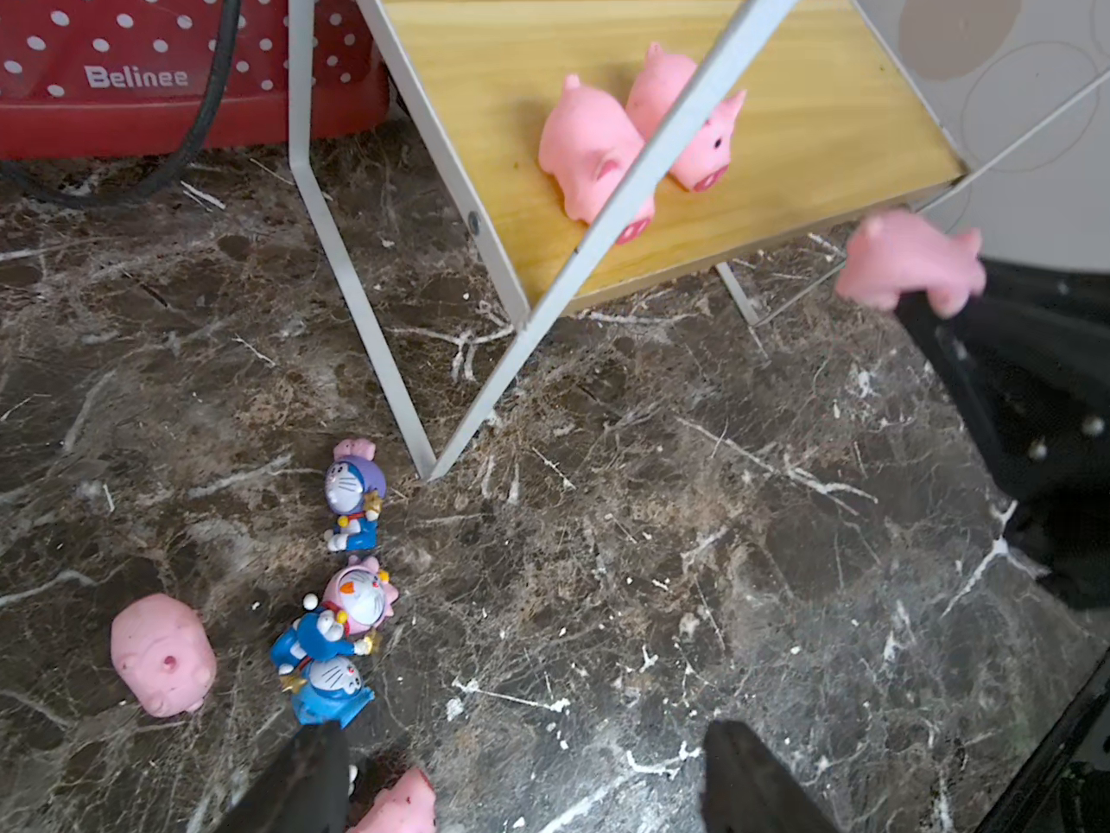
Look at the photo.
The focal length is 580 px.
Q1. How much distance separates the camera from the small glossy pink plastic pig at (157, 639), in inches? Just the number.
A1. 9.0

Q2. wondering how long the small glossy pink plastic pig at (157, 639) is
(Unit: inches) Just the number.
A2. 1.8

